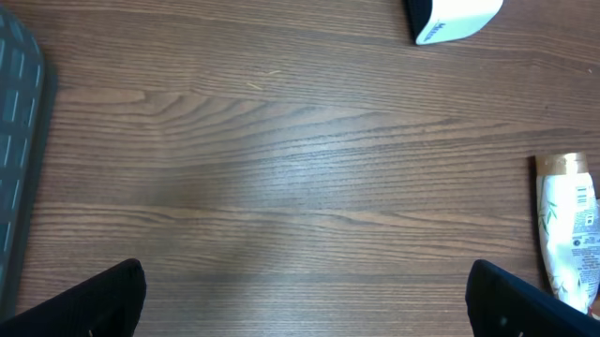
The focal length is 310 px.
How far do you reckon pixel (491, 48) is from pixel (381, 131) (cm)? 19.6 centimeters
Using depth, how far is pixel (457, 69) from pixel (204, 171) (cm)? 33.6 centimeters
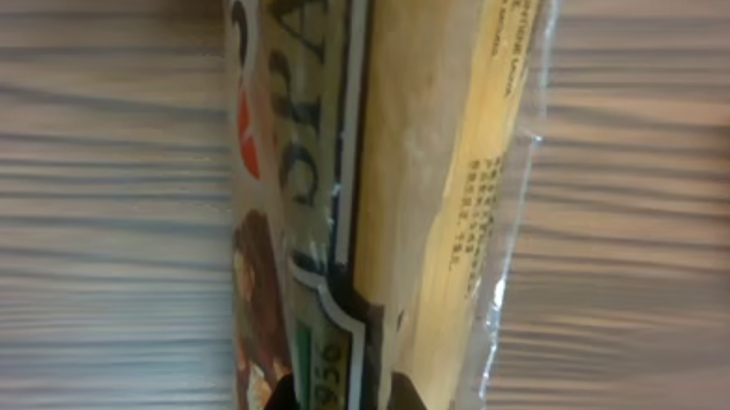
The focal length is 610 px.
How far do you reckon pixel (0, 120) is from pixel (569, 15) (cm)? 14.5 centimeters
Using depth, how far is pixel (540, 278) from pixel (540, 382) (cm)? 3.6 centimeters
